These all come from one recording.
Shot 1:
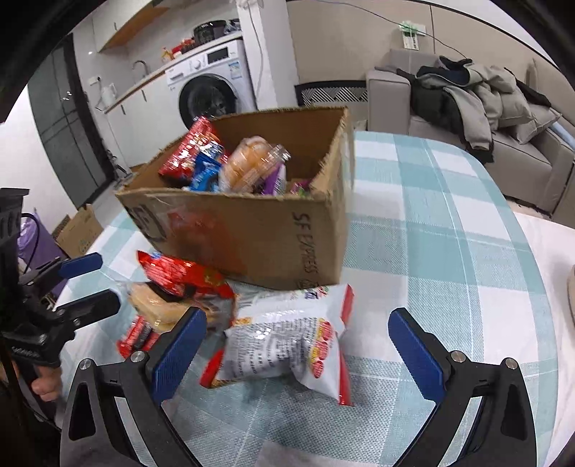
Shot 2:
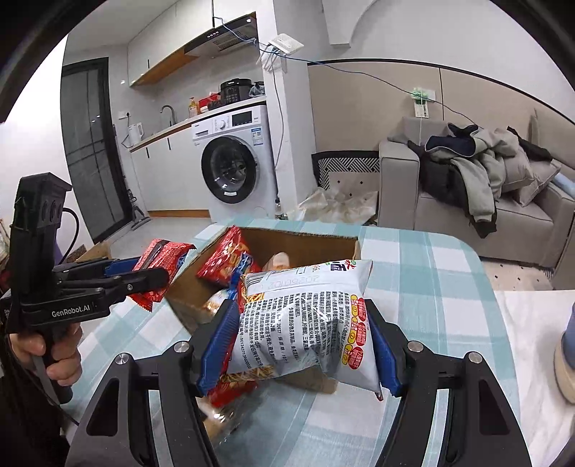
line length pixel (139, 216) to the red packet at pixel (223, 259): 311.7 cm
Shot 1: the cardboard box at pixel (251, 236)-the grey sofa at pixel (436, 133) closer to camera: the cardboard box
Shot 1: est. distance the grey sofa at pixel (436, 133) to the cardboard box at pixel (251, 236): 124.6 cm
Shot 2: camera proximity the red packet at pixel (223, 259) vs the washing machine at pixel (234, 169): the red packet
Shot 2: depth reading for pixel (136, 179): 238.5 cm
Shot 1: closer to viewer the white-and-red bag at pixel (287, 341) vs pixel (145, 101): the white-and-red bag at pixel (287, 341)
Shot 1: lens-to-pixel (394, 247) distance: 22.4 cm
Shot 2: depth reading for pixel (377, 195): 205.1 cm
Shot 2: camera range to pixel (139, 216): 254.0 cm
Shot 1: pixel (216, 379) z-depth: 11.5 cm
